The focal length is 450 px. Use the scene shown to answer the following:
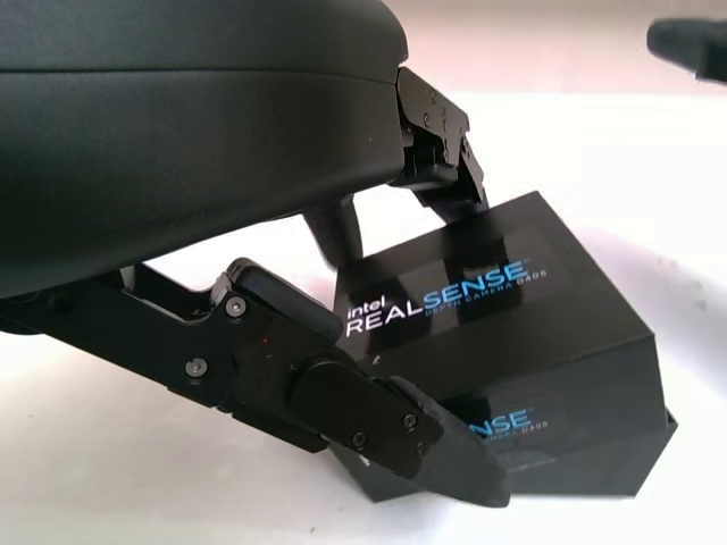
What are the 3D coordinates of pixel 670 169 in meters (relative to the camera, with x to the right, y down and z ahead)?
(0.264, -0.085, 0.377)

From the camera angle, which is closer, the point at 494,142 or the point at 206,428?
the point at 206,428

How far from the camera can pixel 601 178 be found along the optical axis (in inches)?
14.39

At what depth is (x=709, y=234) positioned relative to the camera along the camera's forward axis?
299 mm

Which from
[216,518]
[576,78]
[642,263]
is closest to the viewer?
[216,518]

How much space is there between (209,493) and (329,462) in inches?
1.72

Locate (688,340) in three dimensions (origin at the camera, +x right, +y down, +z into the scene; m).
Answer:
(0.165, 0.036, 0.223)

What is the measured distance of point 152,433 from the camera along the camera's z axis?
178 mm

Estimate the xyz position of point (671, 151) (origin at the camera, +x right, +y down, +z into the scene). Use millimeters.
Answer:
(285, -108, 407)

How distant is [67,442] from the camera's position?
17.8cm

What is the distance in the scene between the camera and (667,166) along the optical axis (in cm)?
38.1

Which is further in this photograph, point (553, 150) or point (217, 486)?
point (553, 150)

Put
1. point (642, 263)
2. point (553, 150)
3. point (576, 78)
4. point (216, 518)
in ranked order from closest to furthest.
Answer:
point (216, 518), point (642, 263), point (553, 150), point (576, 78)

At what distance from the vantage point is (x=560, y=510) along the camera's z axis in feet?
0.50

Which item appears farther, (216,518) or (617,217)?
(617,217)

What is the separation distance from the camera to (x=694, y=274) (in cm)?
26.5

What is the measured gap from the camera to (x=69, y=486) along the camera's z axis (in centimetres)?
16.4

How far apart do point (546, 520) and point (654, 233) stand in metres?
0.23

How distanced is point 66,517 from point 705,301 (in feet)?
1.04

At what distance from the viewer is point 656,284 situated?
0.26 m

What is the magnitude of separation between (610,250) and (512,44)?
1.228 feet

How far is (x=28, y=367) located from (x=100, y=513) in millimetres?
93

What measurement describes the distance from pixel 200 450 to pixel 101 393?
6.0 cm
